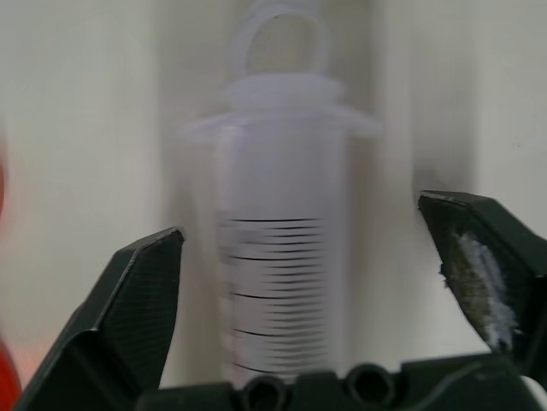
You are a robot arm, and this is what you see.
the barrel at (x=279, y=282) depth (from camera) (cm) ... 9
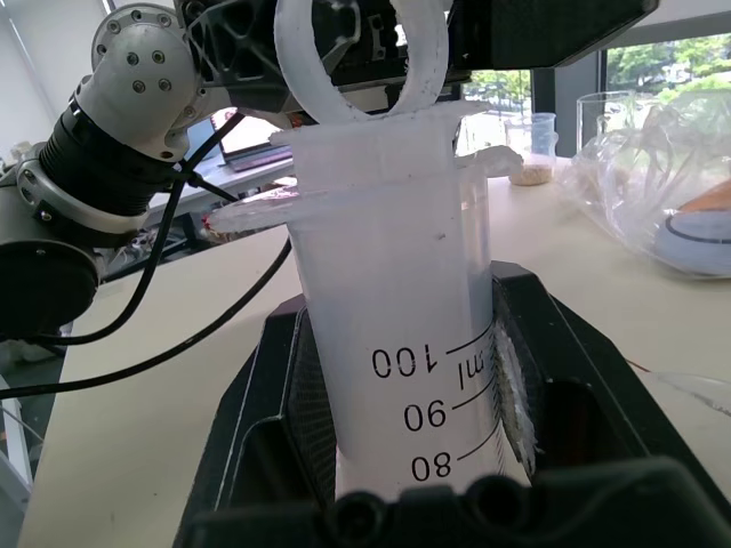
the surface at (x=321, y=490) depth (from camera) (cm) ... 7
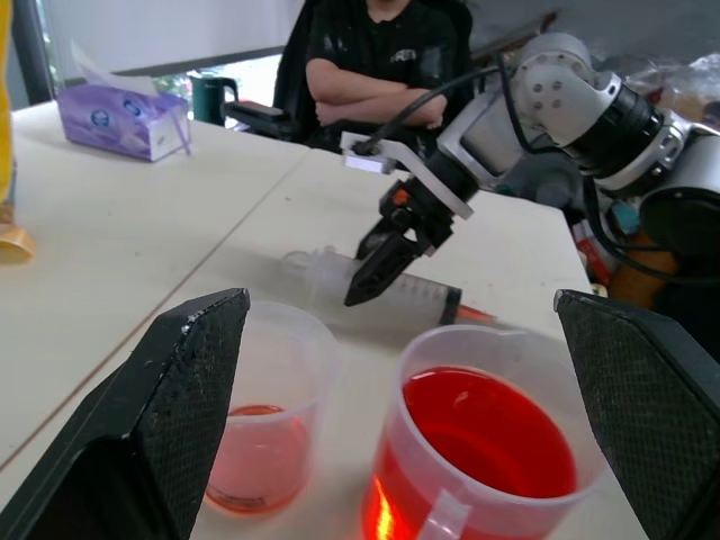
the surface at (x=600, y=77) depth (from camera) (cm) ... 30
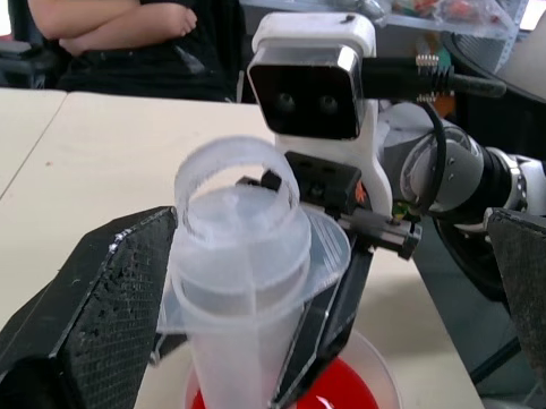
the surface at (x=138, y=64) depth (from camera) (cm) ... 104
